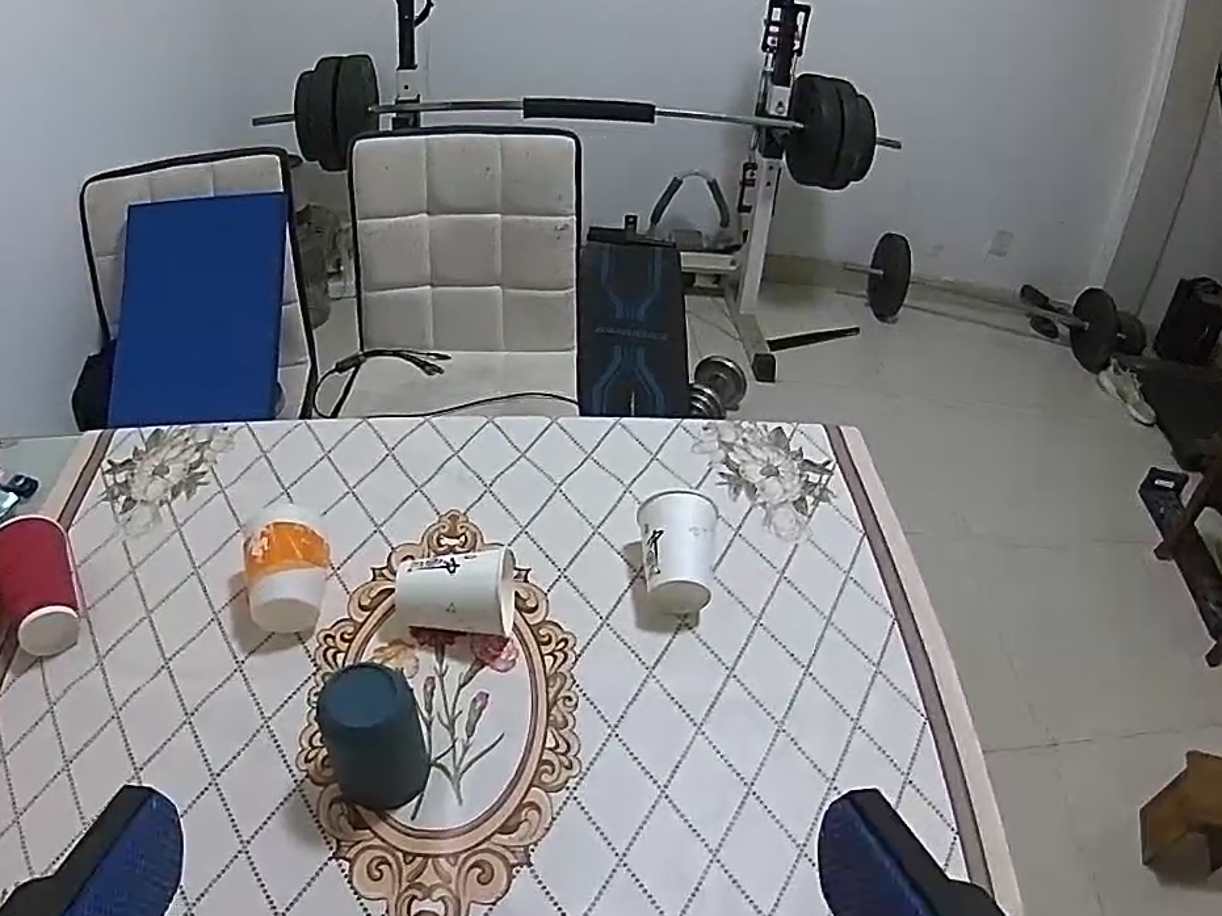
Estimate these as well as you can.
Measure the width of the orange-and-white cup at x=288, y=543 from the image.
About 7.1 cm.

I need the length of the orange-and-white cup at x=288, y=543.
About 10.8 cm.

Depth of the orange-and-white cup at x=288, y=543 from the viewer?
About 65.2 cm.

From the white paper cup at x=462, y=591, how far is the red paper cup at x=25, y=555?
About 39.9 cm.

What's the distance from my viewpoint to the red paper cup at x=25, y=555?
About 64.5 cm.

